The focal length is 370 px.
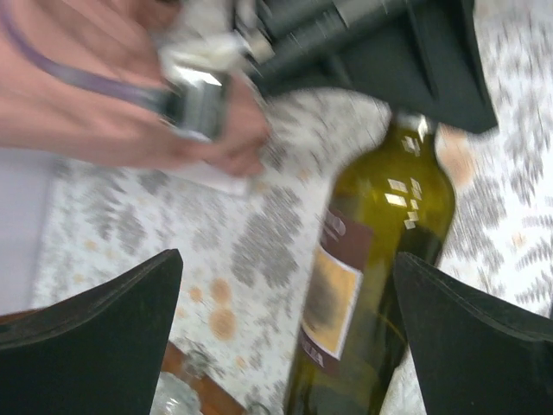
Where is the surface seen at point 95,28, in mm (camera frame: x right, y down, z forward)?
(-150, -148, 315)

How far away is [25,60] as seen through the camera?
231 millimetres

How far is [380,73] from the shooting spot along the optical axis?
17.8 centimetres

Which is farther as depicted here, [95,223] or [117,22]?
[95,223]

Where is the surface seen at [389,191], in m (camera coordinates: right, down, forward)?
(0.059, -0.008, 0.192)

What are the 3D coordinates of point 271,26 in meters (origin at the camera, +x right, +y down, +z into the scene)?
(-0.002, -0.081, 0.167)

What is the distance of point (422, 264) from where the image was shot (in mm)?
122

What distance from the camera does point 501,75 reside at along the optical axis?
1.165 ft

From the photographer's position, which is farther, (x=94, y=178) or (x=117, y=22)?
(x=94, y=178)

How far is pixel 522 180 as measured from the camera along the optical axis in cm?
34.2

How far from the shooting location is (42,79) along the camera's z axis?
9.26 inches

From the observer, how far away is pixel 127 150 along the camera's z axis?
0.948 ft

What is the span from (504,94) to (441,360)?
0.34 m

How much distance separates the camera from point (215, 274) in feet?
1.59

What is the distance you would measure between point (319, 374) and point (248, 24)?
203 millimetres

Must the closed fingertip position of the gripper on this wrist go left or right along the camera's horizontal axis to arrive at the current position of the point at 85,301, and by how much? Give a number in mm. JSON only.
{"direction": "left", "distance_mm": 53}

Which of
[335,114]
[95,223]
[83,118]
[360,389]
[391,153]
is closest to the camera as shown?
[391,153]

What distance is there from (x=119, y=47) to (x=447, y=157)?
32.7 cm

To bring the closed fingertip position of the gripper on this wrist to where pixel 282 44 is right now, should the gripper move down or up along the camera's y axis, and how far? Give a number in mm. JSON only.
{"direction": "up", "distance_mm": 94}

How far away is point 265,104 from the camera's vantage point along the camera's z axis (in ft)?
1.53

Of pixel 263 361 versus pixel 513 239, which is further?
pixel 263 361

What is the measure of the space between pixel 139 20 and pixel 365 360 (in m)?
0.47

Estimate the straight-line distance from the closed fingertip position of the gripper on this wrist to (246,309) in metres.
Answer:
0.33

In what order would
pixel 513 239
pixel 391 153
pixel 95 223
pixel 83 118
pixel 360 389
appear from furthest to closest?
pixel 95 223 → pixel 513 239 → pixel 83 118 → pixel 360 389 → pixel 391 153

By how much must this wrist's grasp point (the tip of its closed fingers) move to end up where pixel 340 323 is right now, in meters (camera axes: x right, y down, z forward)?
(0.032, 0.048, 0.068)

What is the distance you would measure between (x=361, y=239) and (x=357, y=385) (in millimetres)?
93

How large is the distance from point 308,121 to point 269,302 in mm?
221
